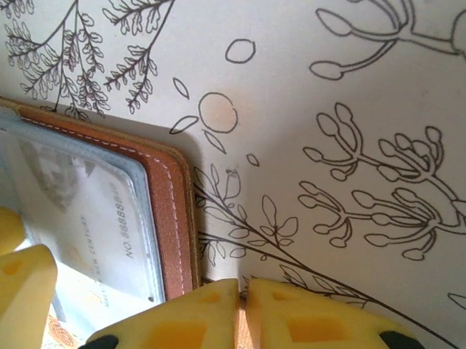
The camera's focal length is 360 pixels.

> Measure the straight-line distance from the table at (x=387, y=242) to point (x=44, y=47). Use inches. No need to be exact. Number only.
4
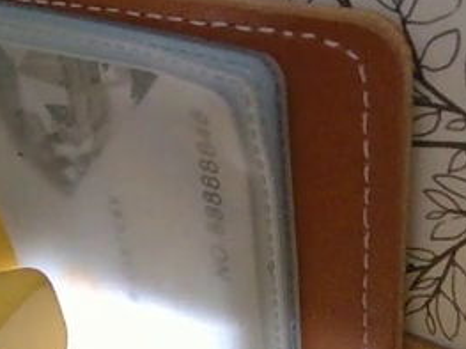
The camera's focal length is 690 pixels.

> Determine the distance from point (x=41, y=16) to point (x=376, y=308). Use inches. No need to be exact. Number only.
2
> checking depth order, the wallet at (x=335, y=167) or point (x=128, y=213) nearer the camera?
wallet at (x=335, y=167)
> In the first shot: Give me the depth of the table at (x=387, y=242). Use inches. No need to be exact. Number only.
3
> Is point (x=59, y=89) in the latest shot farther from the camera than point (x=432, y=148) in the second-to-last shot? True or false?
True.
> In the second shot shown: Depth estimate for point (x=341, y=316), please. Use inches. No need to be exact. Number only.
3
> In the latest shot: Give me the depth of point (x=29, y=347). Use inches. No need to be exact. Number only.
4
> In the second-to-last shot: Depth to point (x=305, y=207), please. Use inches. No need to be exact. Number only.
3
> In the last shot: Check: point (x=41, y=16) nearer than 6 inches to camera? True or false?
True.
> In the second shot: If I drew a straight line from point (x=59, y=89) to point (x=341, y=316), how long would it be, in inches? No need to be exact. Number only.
2
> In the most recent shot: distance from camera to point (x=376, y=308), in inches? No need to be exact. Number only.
3
